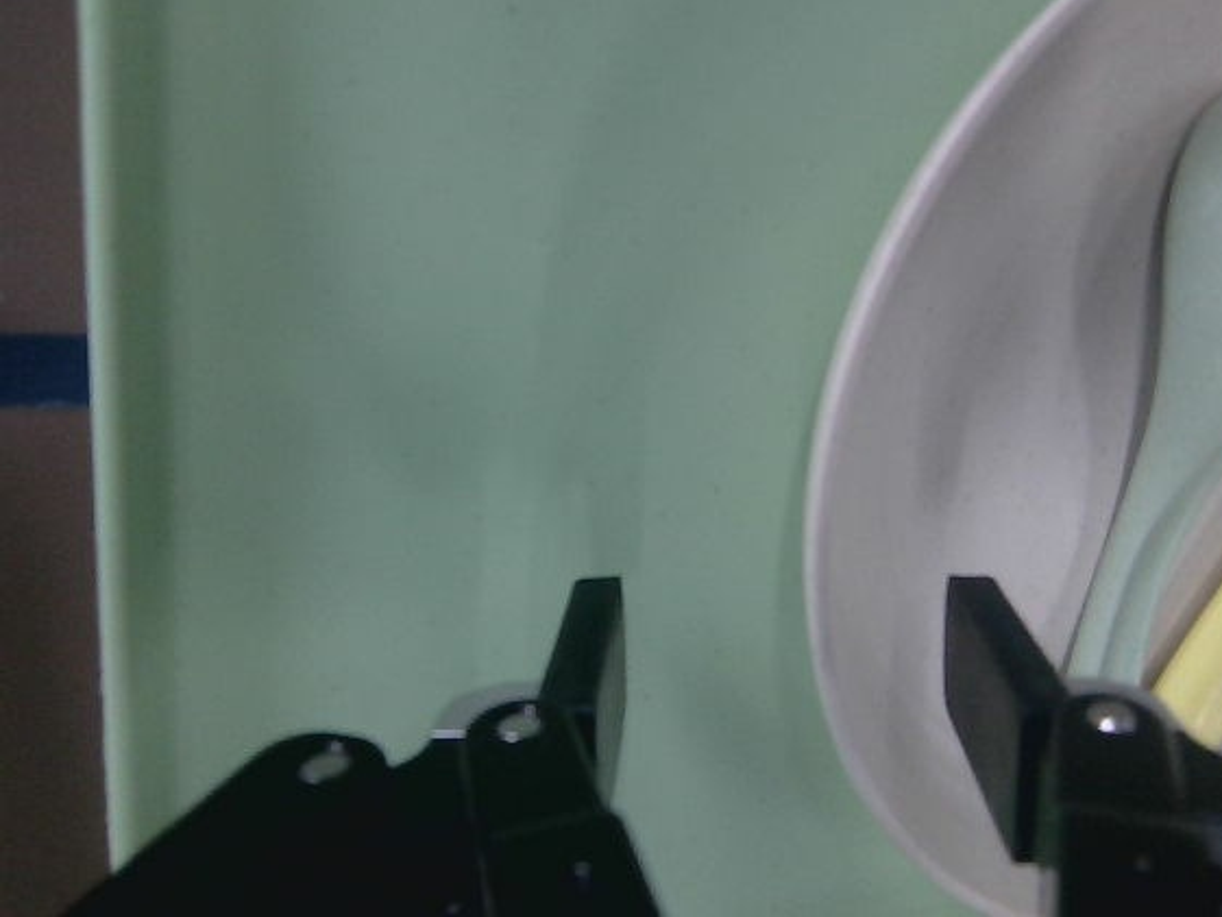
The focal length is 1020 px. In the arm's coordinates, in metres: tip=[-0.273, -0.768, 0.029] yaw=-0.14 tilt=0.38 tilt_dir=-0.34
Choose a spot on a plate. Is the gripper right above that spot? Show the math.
Plate: pixel (985, 395)
Going straight down, the gripper lands at: (734, 575)
Offset right in the picture ≈ 0.045 m
Offset up in the picture ≈ 0.030 m
Picture right, in the arm's axes = (cos(yaw), sin(yaw)) = (cos(-0.14), sin(-0.14)) = (0.990, -0.140)
Picture up, in the arm's axes = (-sin(yaw), cos(yaw)) = (0.140, 0.990)
Move = offset right * picture right + offset up * picture up = 0.045 * (0.990, -0.140) + 0.030 * (0.140, 0.990) = (0.049, 0.023) m
New position = tip + move = (-0.273, -0.768) + (0.049, 0.023) = (-0.224, -0.745) m
Length of the move = sqrt(0.049^2 + 0.023^2) = 0.054 m
Lined up (within 0.02 m)? 0.054 >= 0.02, so no
